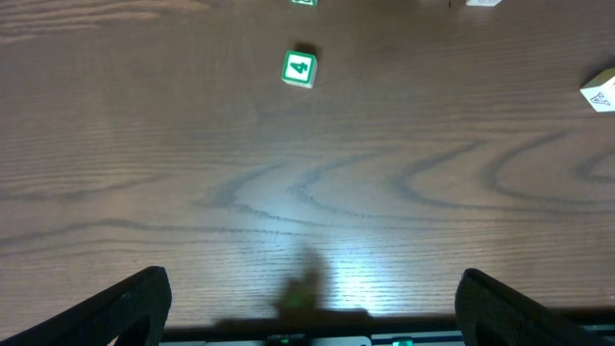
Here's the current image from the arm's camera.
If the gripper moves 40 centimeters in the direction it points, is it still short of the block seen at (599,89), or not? No.
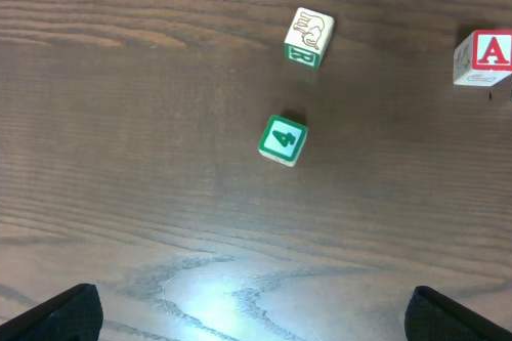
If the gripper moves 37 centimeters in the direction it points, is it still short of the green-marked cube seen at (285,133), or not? No.
